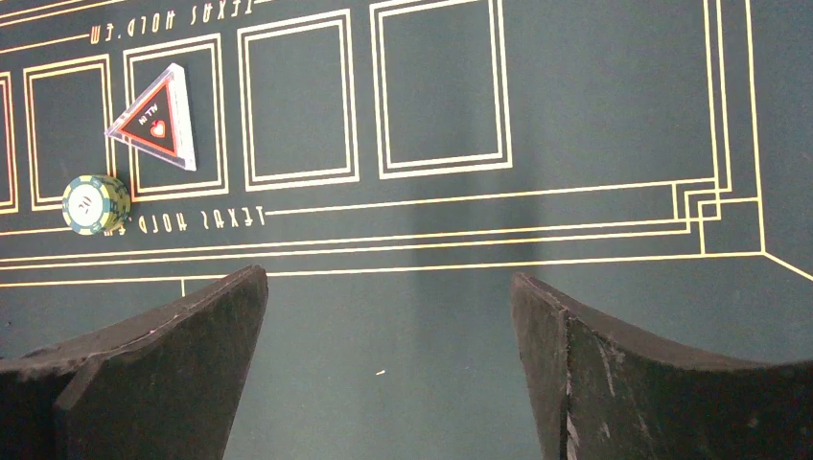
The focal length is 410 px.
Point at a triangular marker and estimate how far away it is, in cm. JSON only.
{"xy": [153, 125], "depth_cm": 27.4}
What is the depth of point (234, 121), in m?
0.272
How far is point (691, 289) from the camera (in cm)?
21.5
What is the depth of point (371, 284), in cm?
25.3
